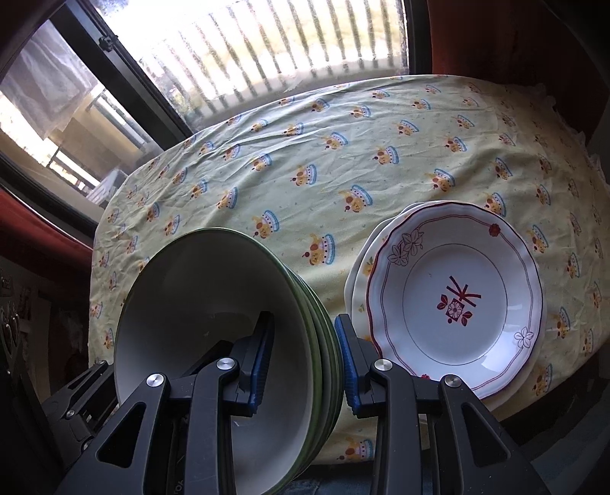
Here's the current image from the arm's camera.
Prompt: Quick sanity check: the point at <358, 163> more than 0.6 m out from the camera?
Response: no

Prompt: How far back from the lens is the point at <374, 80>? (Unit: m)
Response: 0.355 m

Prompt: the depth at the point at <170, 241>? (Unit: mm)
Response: 335 mm

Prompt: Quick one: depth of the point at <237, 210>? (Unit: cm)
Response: 31.5 cm

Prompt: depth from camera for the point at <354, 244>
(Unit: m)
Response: 0.253 m

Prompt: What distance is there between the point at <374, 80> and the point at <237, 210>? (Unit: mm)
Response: 379 mm

